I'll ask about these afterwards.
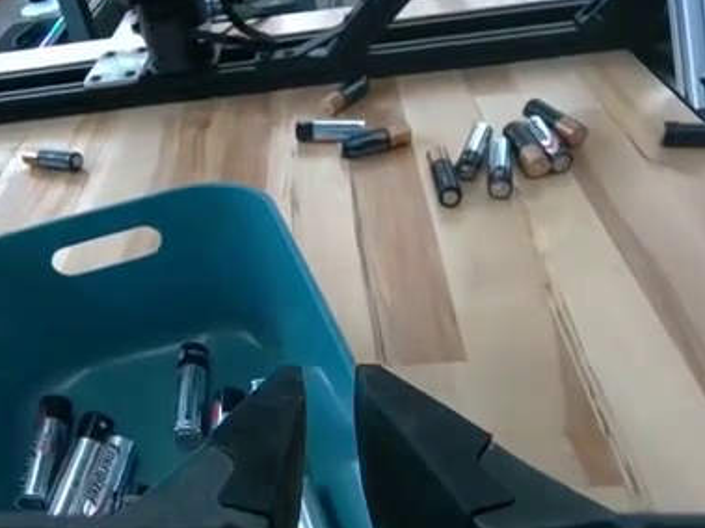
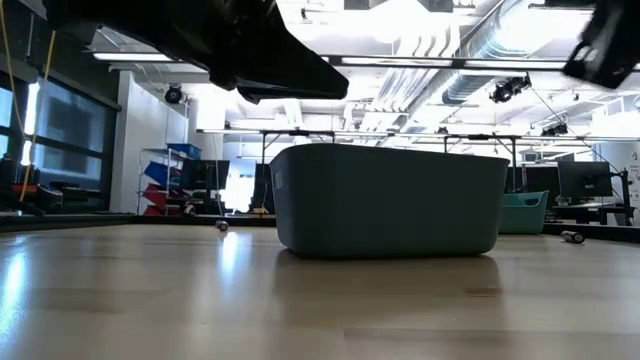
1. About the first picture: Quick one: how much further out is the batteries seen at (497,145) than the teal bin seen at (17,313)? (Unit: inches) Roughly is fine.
6
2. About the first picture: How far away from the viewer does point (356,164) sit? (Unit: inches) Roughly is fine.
16
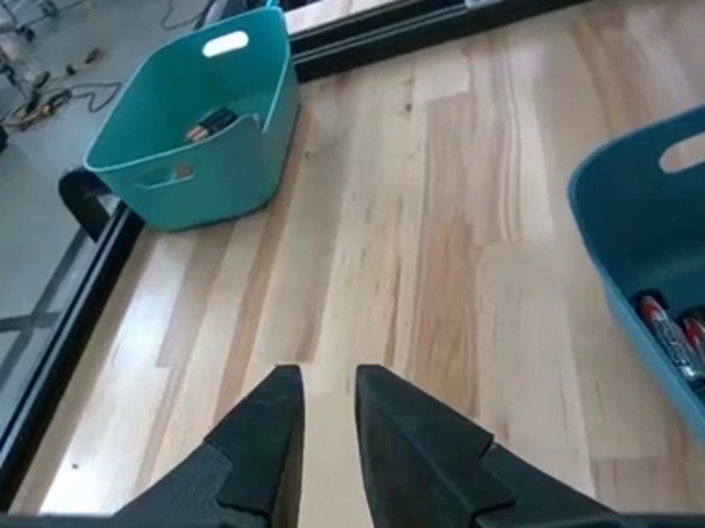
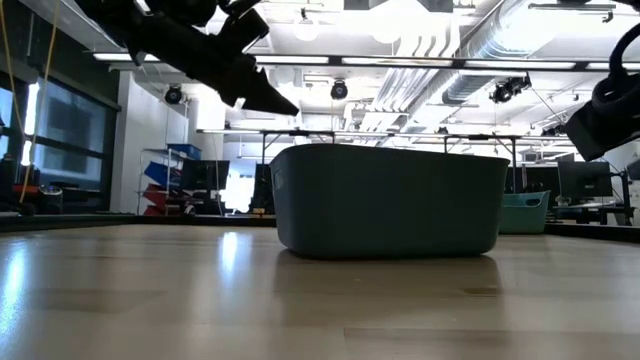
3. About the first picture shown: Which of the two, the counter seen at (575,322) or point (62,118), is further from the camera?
point (62,118)
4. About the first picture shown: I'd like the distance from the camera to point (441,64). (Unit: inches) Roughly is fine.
20
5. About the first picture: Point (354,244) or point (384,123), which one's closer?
point (354,244)
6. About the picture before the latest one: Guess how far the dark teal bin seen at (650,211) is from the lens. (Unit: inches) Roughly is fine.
11
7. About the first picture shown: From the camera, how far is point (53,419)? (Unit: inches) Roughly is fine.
9
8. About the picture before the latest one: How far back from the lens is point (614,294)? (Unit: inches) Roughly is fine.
10
